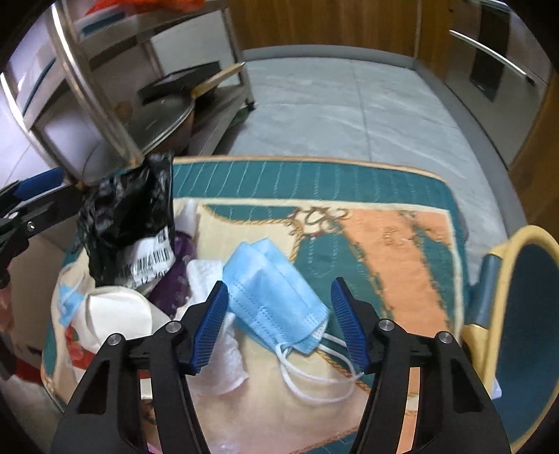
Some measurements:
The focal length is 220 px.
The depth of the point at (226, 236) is 186 mm.
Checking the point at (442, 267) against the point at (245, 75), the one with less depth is the point at (442, 267).
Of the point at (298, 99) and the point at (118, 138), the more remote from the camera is the point at (298, 99).
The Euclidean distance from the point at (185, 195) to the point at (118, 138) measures 163 mm.
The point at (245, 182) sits 211 mm from the camera.
